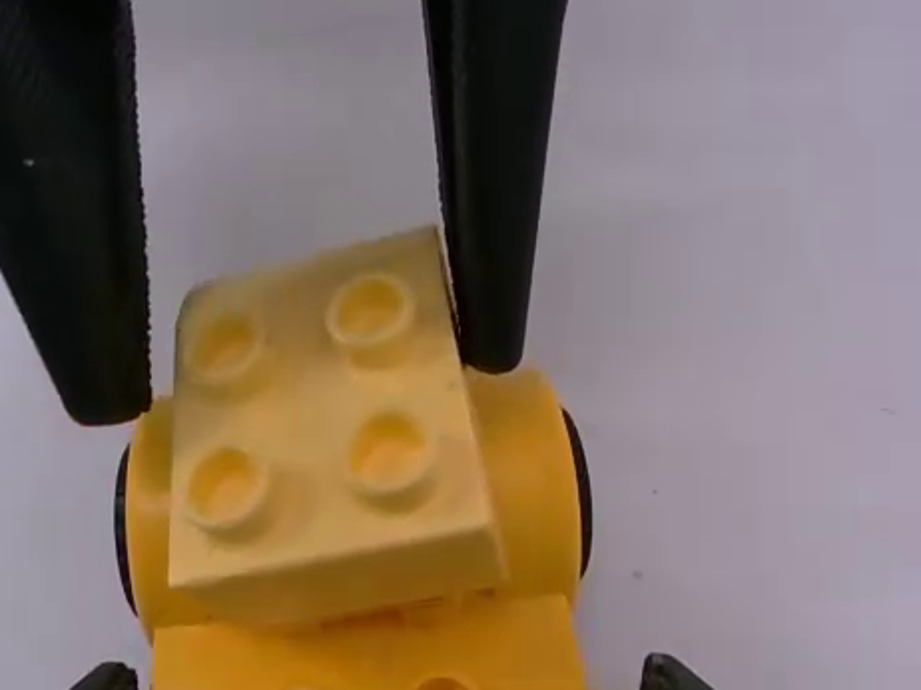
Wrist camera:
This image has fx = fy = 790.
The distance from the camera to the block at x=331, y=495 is 8.0 cm.
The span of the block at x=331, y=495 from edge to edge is 3.2 cm.
